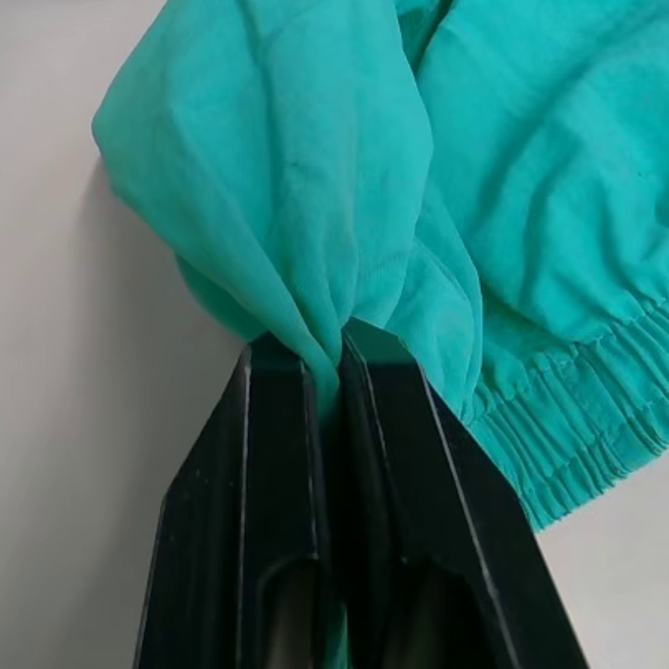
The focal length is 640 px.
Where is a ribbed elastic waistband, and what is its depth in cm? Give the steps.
Position in the image: (588, 417)
Edge pixels: (604, 333), (668, 443)
Apparent span = √((668 - 604)² + (443 - 333)²) = 127 px
Real span ≈ 2.5 cm
Distance = focal length × real span / apparent span = 640 × 2.5 / 127 = 12.6 cm
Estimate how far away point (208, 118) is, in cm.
9.9
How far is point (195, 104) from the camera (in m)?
0.101
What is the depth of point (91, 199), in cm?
22.8
